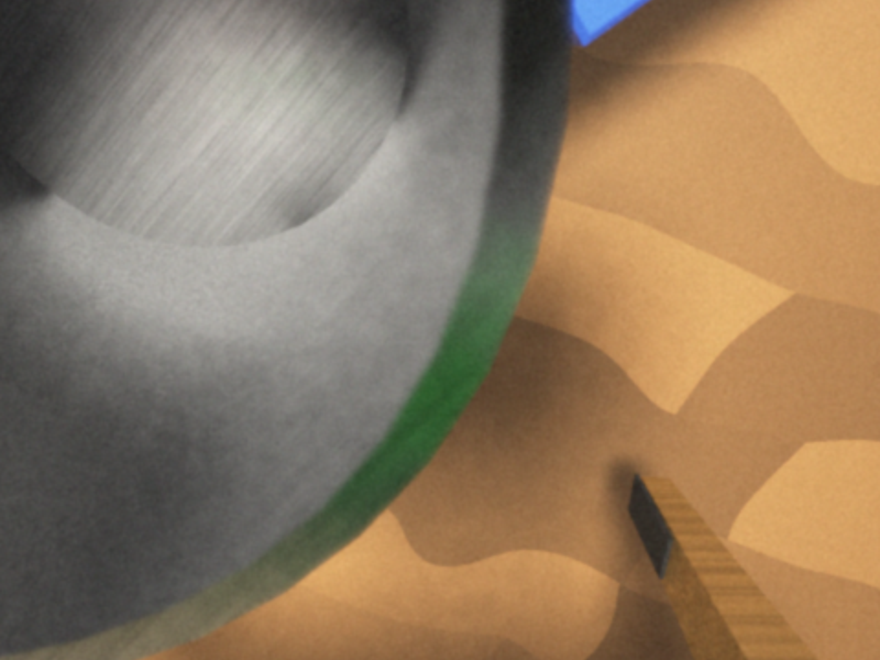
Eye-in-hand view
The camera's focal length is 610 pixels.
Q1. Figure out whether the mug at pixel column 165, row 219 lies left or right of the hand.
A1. left

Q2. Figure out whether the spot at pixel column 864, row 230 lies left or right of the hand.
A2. right

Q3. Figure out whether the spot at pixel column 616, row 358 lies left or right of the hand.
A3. right

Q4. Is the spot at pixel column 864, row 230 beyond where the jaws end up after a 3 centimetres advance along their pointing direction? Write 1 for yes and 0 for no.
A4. 0

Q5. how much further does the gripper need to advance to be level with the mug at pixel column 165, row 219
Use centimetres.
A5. 0.7 centimetres

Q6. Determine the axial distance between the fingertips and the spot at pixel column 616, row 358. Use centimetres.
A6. 1.5 centimetres

